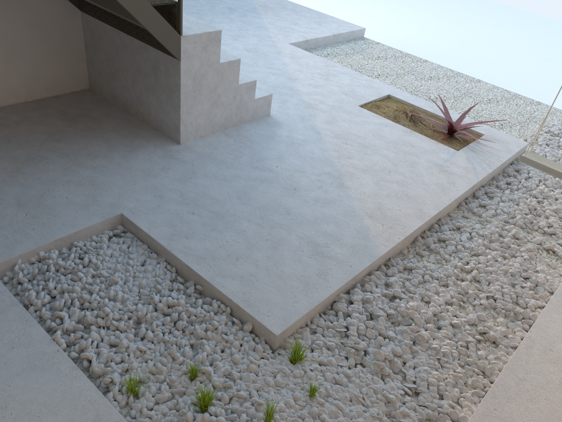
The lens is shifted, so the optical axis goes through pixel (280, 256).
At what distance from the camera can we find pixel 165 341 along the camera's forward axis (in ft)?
7.09

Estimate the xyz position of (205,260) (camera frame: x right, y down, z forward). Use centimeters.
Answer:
(-39, 2, 251)

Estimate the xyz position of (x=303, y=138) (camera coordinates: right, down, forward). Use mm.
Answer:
(172, -915, 3759)

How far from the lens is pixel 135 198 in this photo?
2851mm

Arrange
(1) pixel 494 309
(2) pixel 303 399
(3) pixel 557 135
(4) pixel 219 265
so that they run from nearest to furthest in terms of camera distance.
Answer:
(2) pixel 303 399, (4) pixel 219 265, (1) pixel 494 309, (3) pixel 557 135

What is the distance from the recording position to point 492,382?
228 cm

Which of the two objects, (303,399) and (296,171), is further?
(296,171)

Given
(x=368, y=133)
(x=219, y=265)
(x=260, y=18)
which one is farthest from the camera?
(x=260, y=18)

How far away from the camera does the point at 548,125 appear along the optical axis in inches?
195

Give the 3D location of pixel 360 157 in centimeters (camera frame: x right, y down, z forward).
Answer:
(60, -74, 364)

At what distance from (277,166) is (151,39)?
115 centimetres

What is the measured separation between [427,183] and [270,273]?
5.22 ft

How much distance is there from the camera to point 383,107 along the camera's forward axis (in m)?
4.46

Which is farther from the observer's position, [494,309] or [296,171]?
[296,171]

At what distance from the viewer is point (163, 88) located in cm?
328

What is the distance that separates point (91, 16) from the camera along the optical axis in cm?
348

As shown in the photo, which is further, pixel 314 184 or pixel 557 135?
pixel 557 135

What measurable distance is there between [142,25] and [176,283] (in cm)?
149

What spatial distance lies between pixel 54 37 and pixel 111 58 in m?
0.43

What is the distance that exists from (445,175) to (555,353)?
1.62m

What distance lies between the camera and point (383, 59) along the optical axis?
6.02 meters

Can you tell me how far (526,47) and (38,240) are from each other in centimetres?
1096

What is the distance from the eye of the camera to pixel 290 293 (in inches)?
95.1
